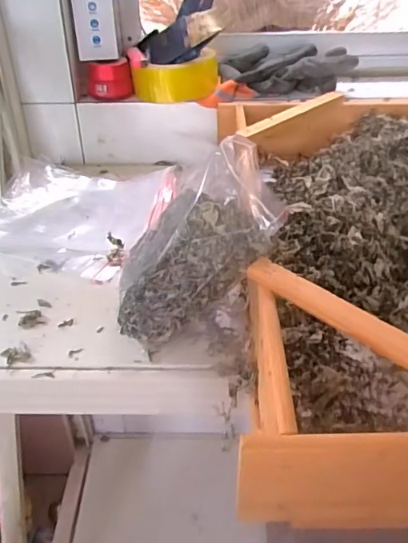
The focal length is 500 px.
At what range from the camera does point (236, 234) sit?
1.195 feet

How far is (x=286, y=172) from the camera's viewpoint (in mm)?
604

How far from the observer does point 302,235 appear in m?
0.50

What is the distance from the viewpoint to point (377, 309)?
1.432ft

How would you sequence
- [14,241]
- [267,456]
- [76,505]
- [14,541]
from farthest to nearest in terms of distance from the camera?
[76,505] > [14,541] > [14,241] > [267,456]

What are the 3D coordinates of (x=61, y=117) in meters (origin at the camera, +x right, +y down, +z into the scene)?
(-0.223, -0.242, 0.759)

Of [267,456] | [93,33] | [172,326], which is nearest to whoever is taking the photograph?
[267,456]

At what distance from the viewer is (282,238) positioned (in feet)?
1.62

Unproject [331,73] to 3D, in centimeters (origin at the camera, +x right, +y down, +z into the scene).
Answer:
(17.4, -27.2, 66.8)

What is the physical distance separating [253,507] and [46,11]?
0.68 m

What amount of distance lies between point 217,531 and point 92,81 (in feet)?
2.68

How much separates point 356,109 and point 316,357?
0.41m

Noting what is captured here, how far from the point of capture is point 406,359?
299 mm

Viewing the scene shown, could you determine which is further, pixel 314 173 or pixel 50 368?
pixel 314 173

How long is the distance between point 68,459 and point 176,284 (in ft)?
2.77

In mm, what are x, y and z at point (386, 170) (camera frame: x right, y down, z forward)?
(210, -118, 574)

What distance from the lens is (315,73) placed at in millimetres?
669

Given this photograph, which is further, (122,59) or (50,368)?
(122,59)

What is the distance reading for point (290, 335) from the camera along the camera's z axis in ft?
1.33

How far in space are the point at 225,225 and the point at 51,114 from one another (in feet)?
1.61

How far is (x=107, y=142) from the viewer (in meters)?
0.72

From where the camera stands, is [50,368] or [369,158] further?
[369,158]

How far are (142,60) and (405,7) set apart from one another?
488mm
